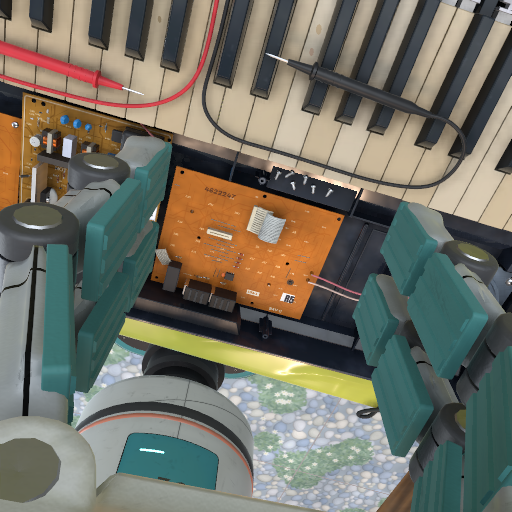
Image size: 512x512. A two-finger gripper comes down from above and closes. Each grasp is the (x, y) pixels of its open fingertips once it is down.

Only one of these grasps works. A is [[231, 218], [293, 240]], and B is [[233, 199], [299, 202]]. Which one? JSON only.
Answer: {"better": "A", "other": "slips"}

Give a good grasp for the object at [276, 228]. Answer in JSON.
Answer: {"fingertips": [[256, 247], [278, 198]]}

